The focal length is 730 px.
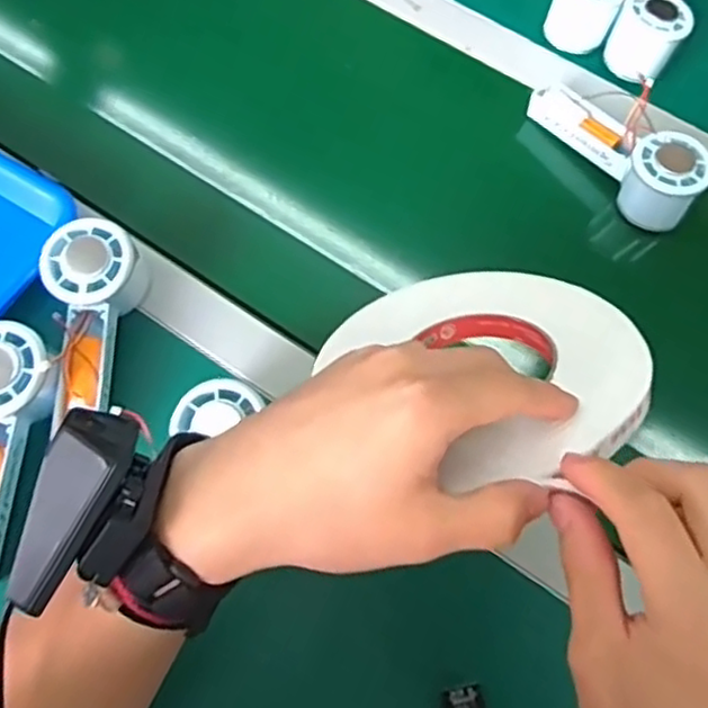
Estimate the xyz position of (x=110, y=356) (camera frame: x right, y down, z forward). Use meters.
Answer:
(-0.163, -0.001, 0.504)

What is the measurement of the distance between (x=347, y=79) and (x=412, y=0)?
0.634 meters

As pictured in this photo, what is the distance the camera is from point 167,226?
136.8cm

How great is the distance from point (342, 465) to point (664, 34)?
485mm

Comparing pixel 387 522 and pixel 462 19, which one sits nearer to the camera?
pixel 387 522

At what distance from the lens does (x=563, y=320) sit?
37.8 centimetres

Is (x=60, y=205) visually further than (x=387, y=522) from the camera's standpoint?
Yes

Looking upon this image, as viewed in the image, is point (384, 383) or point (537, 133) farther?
point (537, 133)

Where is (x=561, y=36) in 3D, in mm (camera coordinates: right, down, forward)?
(183, -279, 604)

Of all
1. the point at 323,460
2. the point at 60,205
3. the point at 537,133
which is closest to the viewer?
the point at 323,460

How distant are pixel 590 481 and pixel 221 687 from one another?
0.282 meters

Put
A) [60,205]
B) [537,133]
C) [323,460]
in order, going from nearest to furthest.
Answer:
[323,460] < [60,205] < [537,133]

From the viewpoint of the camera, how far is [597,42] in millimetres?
595

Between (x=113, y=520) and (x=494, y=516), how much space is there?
13.9 centimetres

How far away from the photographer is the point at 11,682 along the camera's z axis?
1.064 feet

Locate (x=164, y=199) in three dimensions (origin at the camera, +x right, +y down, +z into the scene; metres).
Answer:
(-0.359, -0.297, 1.373)

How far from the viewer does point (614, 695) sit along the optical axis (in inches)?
10.38

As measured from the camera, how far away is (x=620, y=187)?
0.563 m

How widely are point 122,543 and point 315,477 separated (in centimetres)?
7.3

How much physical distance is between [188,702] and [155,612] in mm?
187

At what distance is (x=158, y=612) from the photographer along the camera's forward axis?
0.301 meters

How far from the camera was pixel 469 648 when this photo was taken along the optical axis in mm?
464

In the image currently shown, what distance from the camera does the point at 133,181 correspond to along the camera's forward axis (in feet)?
4.523
